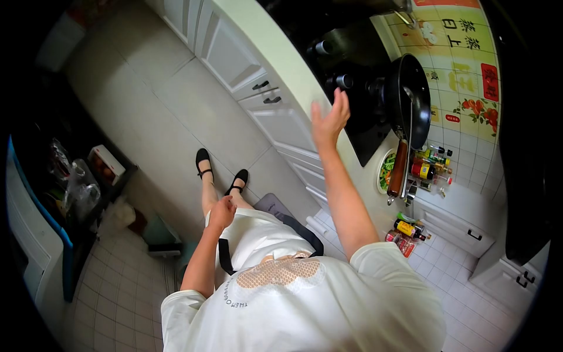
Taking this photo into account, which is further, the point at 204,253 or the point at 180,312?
the point at 204,253

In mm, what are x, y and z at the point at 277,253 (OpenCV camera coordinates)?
(-10, 151, 364)

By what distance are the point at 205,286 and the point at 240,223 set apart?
0.30m

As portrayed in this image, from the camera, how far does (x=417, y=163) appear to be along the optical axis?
0.75 m

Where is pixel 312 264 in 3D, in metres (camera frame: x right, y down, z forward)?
(0.049, 0.133, 0.267)

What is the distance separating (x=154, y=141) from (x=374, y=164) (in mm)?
1136

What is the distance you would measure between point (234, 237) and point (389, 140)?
685 mm

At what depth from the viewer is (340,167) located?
368mm

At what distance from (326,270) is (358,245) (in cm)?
13.1

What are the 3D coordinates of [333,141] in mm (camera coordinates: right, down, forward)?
(110, -87, 369)

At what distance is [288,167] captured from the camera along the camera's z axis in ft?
4.24

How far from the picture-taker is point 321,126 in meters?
0.36

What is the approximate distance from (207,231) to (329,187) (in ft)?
1.04

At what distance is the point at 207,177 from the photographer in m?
0.99

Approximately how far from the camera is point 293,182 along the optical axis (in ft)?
4.47

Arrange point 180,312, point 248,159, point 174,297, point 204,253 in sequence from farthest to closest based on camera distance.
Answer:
point 248,159 > point 204,253 > point 174,297 > point 180,312

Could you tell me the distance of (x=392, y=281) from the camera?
0.19 metres

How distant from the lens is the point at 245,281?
0.815 feet

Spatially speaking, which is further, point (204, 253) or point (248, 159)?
point (248, 159)

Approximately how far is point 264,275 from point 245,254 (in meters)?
0.18

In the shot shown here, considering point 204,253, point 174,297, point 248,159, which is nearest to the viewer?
point 174,297

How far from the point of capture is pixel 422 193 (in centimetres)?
77.1

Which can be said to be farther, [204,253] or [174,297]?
[204,253]
